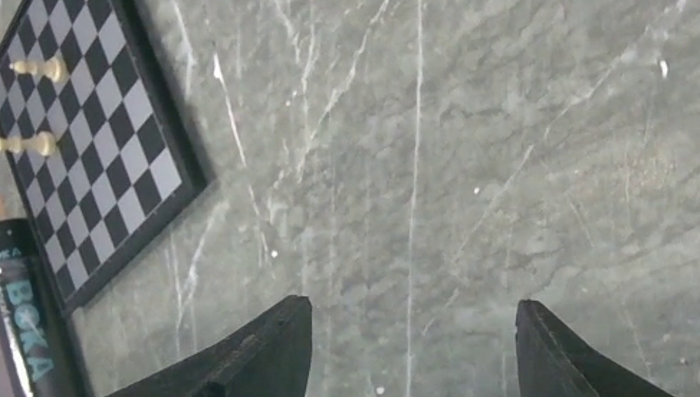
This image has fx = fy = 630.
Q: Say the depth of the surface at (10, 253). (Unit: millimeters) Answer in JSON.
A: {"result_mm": 773}
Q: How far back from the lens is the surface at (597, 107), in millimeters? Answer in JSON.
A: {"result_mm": 326}
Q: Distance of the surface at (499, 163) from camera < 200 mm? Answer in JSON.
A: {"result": false}
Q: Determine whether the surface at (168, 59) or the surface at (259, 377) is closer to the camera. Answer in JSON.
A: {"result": "surface at (259, 377)"}
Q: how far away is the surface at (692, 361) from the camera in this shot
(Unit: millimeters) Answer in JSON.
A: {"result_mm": 300}
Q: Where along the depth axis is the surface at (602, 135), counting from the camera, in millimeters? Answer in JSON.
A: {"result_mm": 325}
